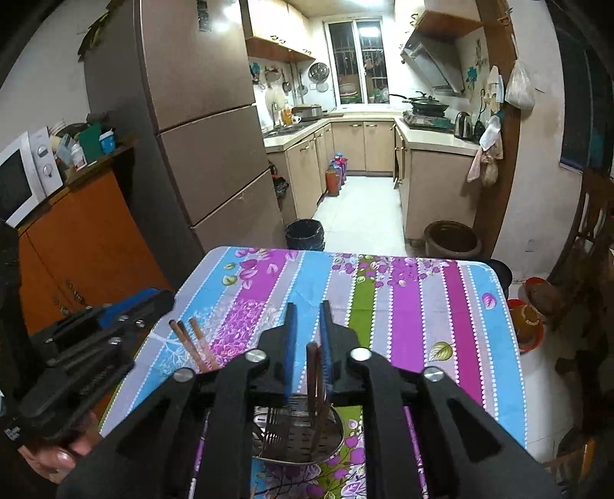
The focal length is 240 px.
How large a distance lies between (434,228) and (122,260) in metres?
1.658

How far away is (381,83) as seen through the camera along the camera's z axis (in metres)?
2.517

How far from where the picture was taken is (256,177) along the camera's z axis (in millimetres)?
1069

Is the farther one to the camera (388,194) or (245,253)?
(388,194)

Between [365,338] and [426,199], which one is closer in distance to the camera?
[365,338]

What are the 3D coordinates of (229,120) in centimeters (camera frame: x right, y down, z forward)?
(-32.1, -53.9, 80.7)

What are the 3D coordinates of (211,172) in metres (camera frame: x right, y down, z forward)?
(-0.361, -0.301, 0.786)

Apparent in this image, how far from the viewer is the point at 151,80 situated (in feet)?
1.445

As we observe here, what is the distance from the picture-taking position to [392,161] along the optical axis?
2.644 meters

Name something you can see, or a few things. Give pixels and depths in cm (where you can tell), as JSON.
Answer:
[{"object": "fridge", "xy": [199, 115], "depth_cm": 66.2}, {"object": "microwave", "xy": [23, 176]}, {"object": "black bin", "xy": [304, 234]}, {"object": "table", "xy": [441, 307], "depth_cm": 40.3}, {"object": "brown pot", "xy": [453, 238], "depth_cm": 134.8}]

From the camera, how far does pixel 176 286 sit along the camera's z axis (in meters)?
1.009

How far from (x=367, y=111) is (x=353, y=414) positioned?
3.269 m

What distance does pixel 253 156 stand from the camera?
1.006m

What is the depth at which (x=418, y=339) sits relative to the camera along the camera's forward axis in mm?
361

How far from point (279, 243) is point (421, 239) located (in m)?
1.038

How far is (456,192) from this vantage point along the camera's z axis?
128.5 centimetres

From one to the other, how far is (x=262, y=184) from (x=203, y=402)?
3.747ft

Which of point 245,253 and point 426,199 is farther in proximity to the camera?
point 426,199
